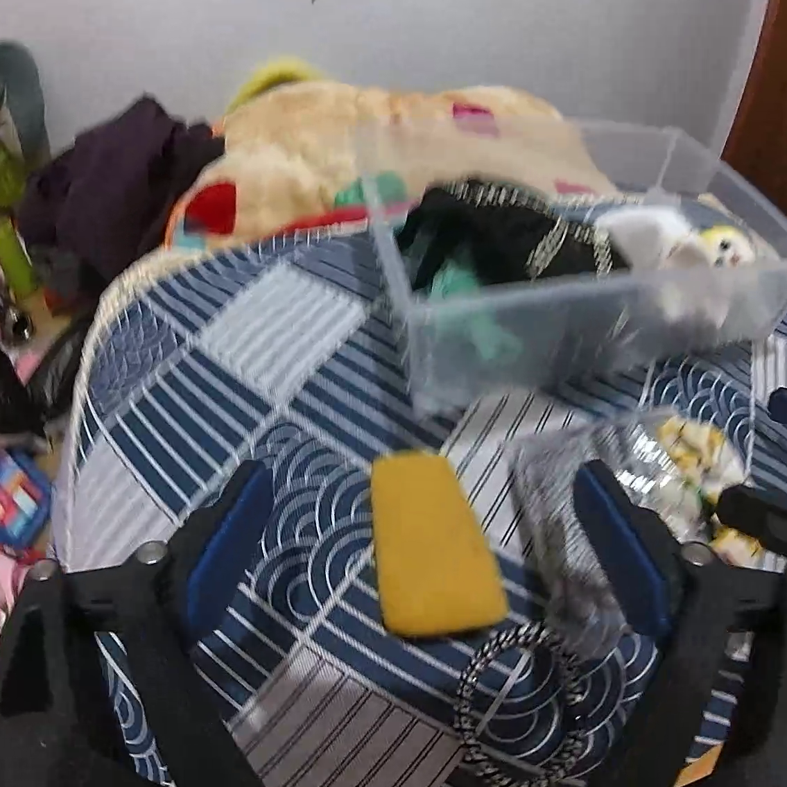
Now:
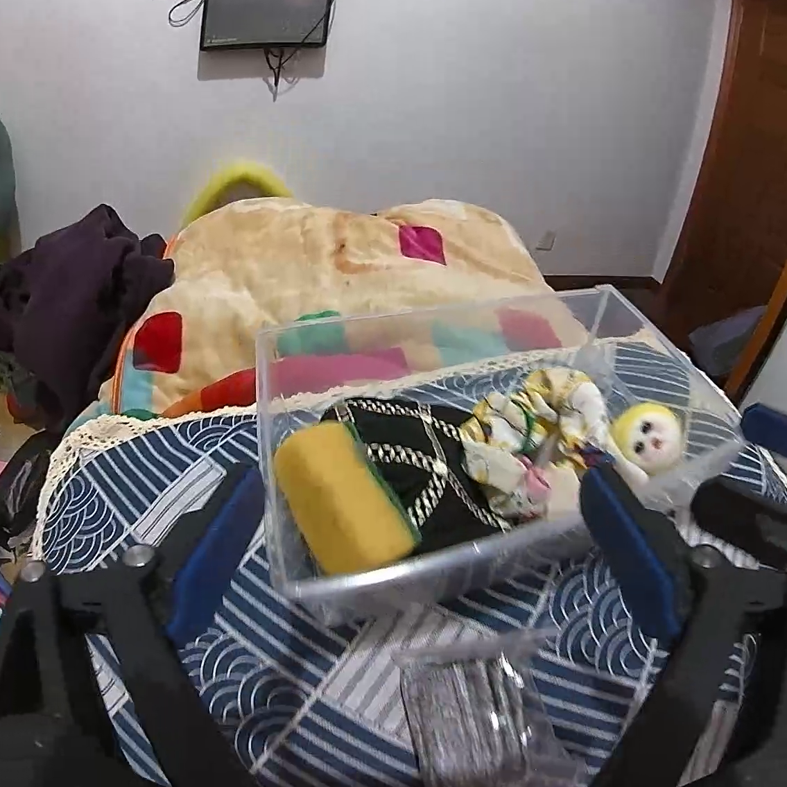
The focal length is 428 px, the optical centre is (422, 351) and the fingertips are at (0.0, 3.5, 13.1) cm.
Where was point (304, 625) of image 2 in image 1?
[396, 416]
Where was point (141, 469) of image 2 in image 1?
[206, 288]
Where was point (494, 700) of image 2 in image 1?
[630, 468]
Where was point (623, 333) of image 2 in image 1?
[689, 188]
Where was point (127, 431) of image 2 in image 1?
[189, 261]
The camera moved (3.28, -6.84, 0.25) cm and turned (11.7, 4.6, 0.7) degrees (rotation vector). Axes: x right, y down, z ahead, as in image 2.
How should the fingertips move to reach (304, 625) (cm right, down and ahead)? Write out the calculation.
Same point in image 1: (396, 416)
Lens distortion: too large to triangulate
Estimated depth ≈ 17.0 cm
Right of the camera ≈ -5.7 cm
Down from the camera ≈ 13.3 cm
Offset = (right, down, depth) − fingertips = (-5.7, 13.3, 17.0) − (0.0, 3.5, 13.1) = (-5.7, 9.8, 3.9) cm
If I closed now, would that point be between the fingertips? no
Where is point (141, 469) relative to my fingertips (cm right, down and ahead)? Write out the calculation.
Same point in image 1: (206, 288)
Lens distortion: too large to triangulate
Estimated depth ≈ 22.7 cm
Right of the camera ≈ -18.4 cm
Down from the camera ≈ 7.7 cm
Offset = (right, down, depth) − fingertips = (-18.4, 7.7, 22.7) − (0.0, 3.5, 13.1) = (-18.4, 4.2, 9.6) cm
If I closed now, would that point be between the fingertips? no
